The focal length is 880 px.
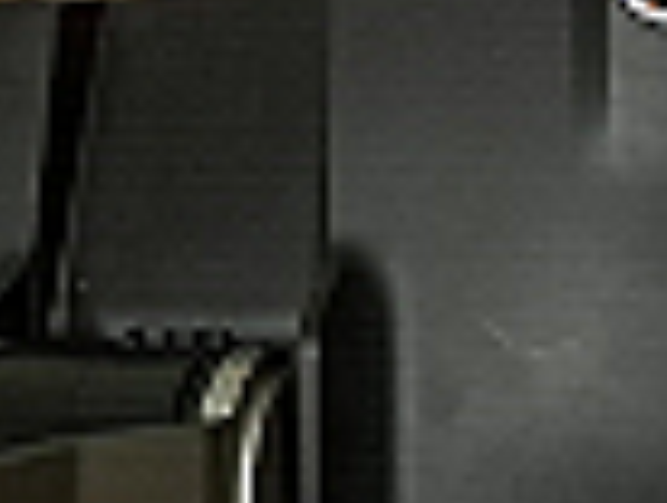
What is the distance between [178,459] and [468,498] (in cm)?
15.3

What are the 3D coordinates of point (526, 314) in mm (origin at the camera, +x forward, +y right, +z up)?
(443, 91, -30)

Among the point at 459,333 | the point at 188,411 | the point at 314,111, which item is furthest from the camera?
the point at 314,111

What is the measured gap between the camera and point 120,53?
1.945 ft

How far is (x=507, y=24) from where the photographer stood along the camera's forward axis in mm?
466

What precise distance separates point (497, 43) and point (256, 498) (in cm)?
25.9

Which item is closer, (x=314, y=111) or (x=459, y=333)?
(x=459, y=333)

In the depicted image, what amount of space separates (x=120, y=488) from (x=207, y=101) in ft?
0.981

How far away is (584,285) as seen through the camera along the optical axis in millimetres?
441

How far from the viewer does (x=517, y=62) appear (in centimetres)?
46.2

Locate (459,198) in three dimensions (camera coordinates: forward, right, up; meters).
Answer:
(0.457, 0.062, 0.028)

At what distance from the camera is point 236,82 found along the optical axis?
1.823 feet

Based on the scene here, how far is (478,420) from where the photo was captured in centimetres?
43.8

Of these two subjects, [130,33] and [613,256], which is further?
[130,33]

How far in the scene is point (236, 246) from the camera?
52.1 centimetres

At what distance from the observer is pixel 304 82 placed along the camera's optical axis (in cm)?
53.7

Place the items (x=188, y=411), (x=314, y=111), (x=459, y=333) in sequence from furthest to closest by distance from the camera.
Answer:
1. (x=314, y=111)
2. (x=459, y=333)
3. (x=188, y=411)

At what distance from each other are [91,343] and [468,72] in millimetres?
242

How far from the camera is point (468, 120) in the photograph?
464 mm

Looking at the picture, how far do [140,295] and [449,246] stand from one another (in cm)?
20.0

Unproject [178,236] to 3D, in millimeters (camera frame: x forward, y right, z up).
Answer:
(540, -97, 9)

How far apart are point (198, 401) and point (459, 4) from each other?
0.251 m

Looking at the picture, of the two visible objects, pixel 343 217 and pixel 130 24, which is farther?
pixel 130 24
